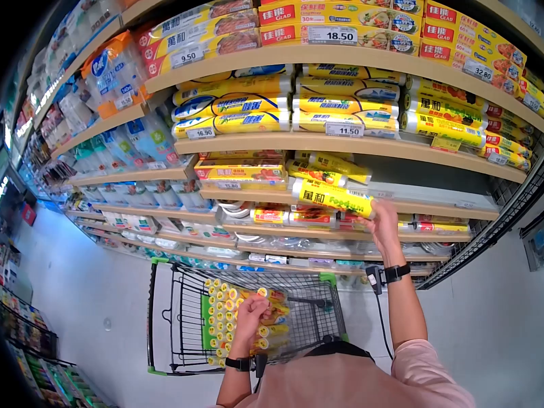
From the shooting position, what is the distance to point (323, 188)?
48.0 cm

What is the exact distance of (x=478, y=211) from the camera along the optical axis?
490 millimetres

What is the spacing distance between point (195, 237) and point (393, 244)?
3.455ft

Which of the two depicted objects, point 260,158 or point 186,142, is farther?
point 260,158

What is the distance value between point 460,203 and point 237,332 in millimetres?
806

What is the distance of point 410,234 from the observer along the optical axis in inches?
29.50

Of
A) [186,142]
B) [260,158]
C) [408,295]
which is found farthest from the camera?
[260,158]

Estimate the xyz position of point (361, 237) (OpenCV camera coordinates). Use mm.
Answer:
(374, 139, 824)

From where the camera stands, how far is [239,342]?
41.7 centimetres

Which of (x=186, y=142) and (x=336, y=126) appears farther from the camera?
(x=186, y=142)

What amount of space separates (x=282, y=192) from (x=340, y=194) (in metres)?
0.254

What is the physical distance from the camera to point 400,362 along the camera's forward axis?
247 mm

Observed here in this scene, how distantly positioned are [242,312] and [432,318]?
5.986 feet

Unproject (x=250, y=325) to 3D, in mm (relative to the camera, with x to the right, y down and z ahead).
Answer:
(-59, 289, 444)

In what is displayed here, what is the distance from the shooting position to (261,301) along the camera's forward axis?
1.660ft

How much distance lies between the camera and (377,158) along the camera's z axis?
0.604 metres

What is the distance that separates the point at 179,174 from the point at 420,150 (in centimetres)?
78.2

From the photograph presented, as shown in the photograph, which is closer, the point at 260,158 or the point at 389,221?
the point at 389,221

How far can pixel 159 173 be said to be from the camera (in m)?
0.751

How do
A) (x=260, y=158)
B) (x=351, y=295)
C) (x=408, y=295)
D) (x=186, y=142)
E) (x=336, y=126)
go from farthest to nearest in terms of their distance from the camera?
(x=351, y=295)
(x=260, y=158)
(x=186, y=142)
(x=336, y=126)
(x=408, y=295)

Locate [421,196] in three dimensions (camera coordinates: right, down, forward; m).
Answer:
(0.479, -0.030, 0.555)

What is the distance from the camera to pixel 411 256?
3.028 feet

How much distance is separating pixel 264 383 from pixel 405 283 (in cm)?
38.1
